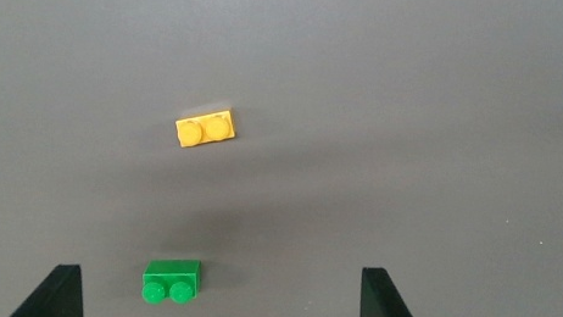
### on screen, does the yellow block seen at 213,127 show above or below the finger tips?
Above

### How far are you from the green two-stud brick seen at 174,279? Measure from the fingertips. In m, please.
0.432 m

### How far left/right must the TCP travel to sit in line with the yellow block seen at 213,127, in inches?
Left: 1.4 in

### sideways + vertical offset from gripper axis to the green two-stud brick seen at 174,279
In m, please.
Left: 0.084 m; down: 0.187 m

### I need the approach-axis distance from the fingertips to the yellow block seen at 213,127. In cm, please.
37.1 cm

